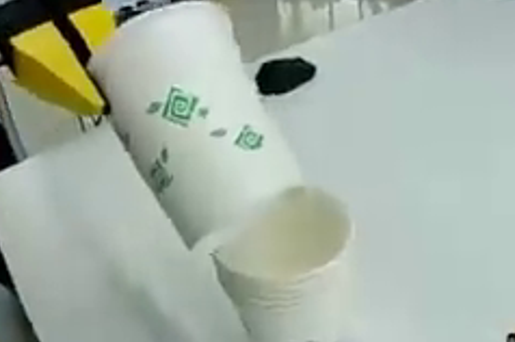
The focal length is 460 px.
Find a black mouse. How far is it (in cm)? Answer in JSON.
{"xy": [280, 74], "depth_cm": 64.9}
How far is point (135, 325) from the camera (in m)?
0.305
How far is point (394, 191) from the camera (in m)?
0.407
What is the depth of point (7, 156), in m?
1.902
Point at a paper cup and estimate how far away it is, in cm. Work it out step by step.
Location: (204, 143)
Edges: (145, 15), (240, 219)
Apparent size = sqrt((240 - 145)**2 + (219 - 15)**2) = 225 px
Real size ~ 8.5 cm
Distance from the camera = focal length * real size / apparent size = 460 * 8.5 / 225 = 17.4 cm
